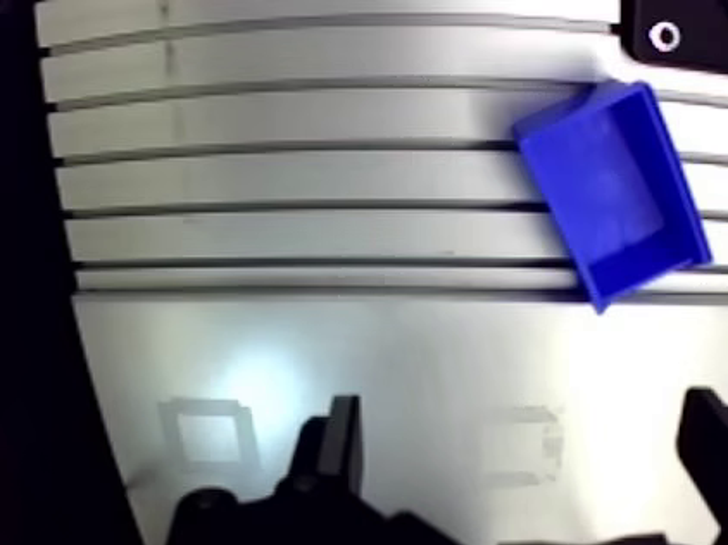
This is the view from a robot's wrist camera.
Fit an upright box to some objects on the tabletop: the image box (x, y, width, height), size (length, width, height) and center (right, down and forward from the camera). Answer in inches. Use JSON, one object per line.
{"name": "blue plastic bin", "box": [514, 83, 198, 229], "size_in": [6.7, 4.1, 2.9], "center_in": [7.5, -2.5, 18.7]}

